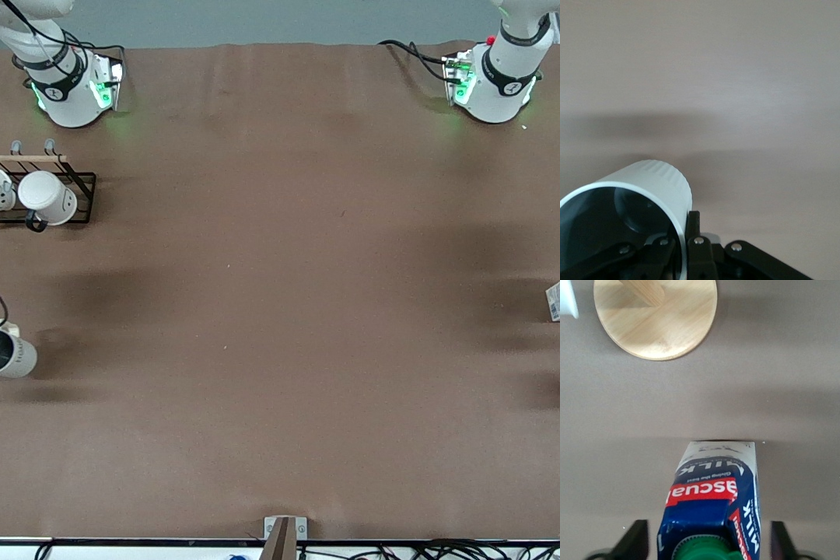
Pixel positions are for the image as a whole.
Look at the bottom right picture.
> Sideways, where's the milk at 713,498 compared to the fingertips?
0.4 centimeters right
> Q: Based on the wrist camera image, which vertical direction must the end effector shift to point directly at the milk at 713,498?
up
